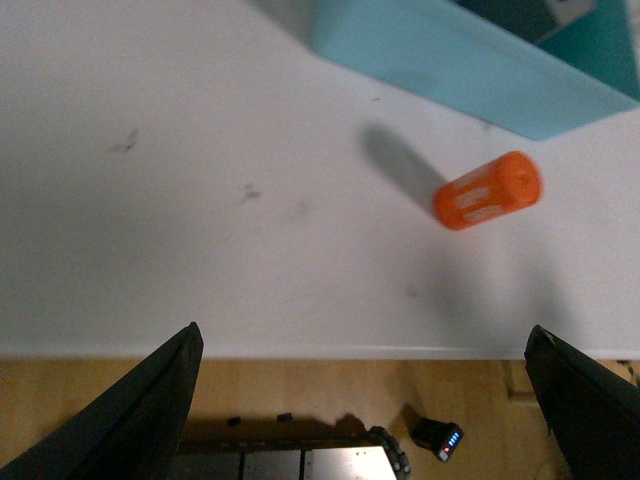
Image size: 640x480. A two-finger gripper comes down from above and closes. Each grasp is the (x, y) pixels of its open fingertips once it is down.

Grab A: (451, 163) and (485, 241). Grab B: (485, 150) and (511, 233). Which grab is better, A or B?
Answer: B

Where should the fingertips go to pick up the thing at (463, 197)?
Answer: [[475, 154], [510, 228]]

